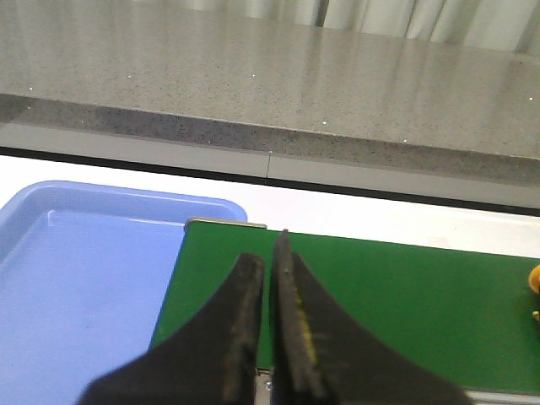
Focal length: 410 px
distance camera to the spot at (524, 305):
363 millimetres
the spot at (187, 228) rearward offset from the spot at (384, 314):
62 millimetres
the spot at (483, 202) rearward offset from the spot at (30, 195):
126 millimetres
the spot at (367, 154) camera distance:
564 millimetres
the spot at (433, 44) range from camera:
1057 millimetres
